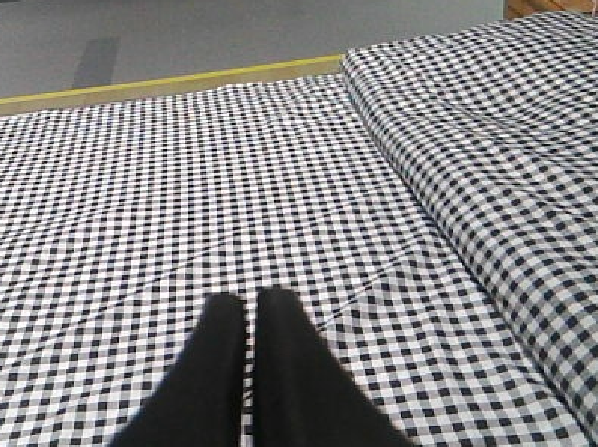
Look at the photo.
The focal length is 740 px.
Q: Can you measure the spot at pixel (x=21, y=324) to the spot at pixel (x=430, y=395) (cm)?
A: Estimated: 46.5 cm.
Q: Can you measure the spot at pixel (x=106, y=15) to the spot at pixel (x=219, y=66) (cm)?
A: Estimated: 113.5 cm.
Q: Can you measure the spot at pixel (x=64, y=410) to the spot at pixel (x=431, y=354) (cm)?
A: Estimated: 36.5 cm.
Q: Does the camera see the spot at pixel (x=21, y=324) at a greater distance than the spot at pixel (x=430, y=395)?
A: yes
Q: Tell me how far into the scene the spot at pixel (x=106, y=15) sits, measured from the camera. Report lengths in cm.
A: Its depth is about 372.2 cm.
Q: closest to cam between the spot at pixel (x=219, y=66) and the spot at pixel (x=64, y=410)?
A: The spot at pixel (x=64, y=410), by the look of it.
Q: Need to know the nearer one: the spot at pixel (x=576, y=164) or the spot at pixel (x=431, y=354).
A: The spot at pixel (x=431, y=354) is the nearer one.
